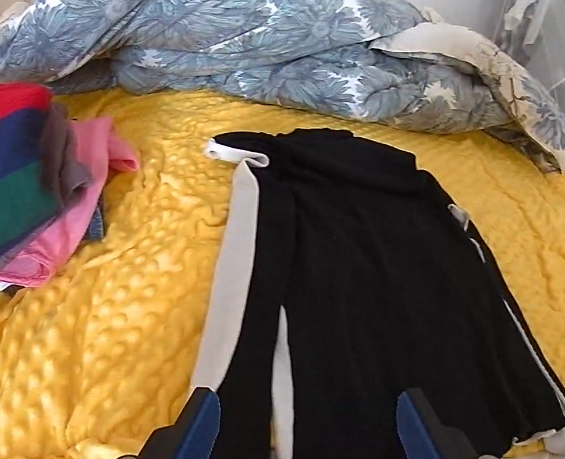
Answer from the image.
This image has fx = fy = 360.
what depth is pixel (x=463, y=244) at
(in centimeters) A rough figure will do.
about 41 cm
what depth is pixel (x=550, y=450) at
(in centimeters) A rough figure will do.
about 22 cm
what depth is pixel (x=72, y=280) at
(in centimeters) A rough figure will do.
about 28 cm
